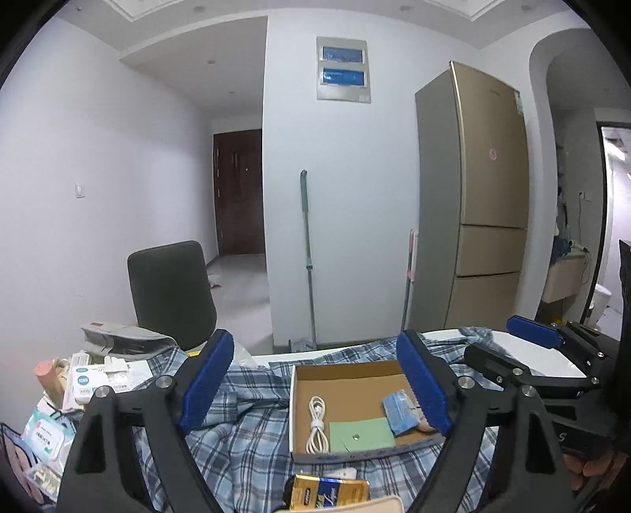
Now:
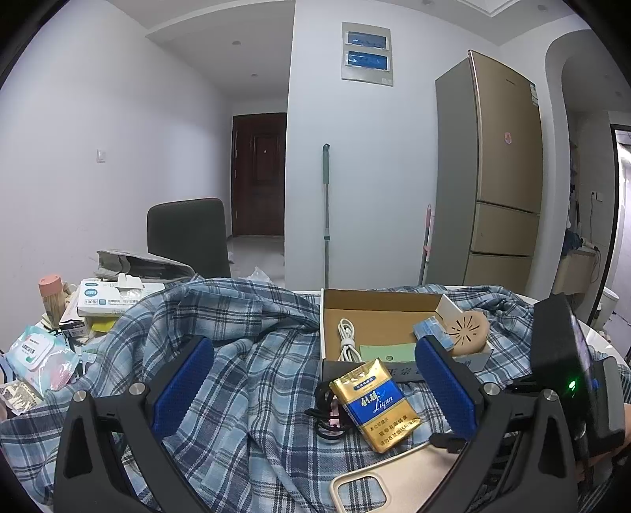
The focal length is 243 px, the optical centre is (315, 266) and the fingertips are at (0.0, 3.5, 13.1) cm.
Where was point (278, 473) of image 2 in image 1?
out of view
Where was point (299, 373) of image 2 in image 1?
[274, 454]
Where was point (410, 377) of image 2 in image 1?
[373, 456]
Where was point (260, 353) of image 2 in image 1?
[240, 435]
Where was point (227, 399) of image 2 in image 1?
[215, 481]
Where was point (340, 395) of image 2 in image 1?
[303, 487]
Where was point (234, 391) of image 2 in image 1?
[220, 475]
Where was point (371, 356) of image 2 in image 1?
[338, 440]
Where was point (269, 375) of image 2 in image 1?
[248, 457]
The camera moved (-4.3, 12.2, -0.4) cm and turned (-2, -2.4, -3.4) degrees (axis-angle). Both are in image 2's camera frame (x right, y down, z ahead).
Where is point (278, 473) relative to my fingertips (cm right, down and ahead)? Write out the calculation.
Same point in image 1: out of view, so can't triangulate
Depth ≈ 14.2 cm
Right of the camera ≈ -3.0 cm
Down from the camera ≈ 16.8 cm
Offset = (right, down, depth) − fingertips = (-3.0, 16.8, 14.2) − (0.0, 3.5, 13.1) = (-3.0, 13.3, 1.1) cm
Is that point where the fingertips would close? no
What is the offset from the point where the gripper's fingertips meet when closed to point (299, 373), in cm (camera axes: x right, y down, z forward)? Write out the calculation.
Same point in image 1: (274, 454)
Lens distortion: too large to triangulate
Depth ≈ 28.6 cm
Right of the camera ≈ -2.0 cm
Down from the camera ≈ 13.5 cm
Offset = (right, down, depth) − fingertips = (-2.0, 13.5, 28.6) − (0.0, 3.5, 13.1) = (-2.0, 10.0, 15.5) cm
Is that point where the fingertips would close? no
